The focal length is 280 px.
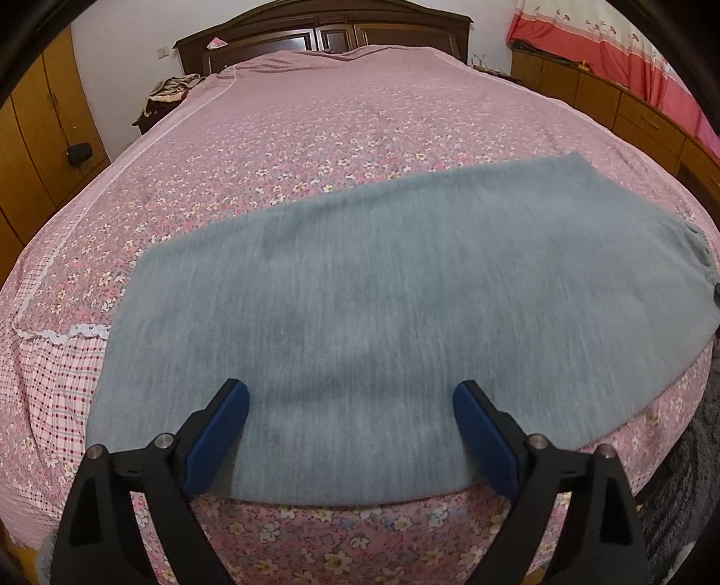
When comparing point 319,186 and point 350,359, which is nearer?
point 350,359

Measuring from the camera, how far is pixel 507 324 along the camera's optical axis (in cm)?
11.4

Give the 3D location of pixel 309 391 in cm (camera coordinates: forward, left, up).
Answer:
(9.9, 1.9, -3.7)

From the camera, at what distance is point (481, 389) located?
90 millimetres

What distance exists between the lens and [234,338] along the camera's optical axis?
11.3cm

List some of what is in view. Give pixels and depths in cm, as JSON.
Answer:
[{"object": "pink bed", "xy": [315, 147], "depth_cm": 23.1}]

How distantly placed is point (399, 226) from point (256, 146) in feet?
0.65

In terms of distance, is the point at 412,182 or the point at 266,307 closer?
the point at 266,307

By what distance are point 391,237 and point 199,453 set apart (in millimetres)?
133

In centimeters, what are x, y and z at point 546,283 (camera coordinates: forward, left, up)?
(12.8, -10.2, 0.6)

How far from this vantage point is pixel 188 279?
135 millimetres

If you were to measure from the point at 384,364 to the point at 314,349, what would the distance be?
0.094 feet

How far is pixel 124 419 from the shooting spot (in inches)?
3.31

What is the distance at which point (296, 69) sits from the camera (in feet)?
2.97

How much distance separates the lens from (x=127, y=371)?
0.10m

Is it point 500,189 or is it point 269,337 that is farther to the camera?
point 500,189

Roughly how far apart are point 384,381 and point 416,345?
0.80 inches

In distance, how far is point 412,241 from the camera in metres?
0.15
